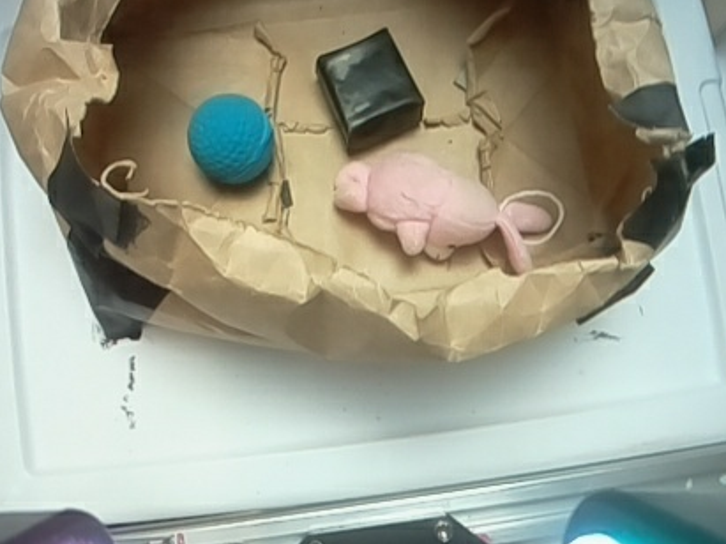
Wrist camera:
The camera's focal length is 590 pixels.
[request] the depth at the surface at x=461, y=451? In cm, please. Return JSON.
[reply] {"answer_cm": 30.1}
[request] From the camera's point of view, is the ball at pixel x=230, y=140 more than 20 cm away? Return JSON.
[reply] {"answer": true}
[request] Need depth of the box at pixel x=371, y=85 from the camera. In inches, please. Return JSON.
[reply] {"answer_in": 12.0}
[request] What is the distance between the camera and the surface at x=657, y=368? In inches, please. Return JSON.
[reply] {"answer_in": 12.4}
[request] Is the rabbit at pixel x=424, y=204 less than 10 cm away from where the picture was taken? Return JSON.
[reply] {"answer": false}
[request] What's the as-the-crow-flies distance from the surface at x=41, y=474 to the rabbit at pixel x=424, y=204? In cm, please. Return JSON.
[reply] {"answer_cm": 24.5}
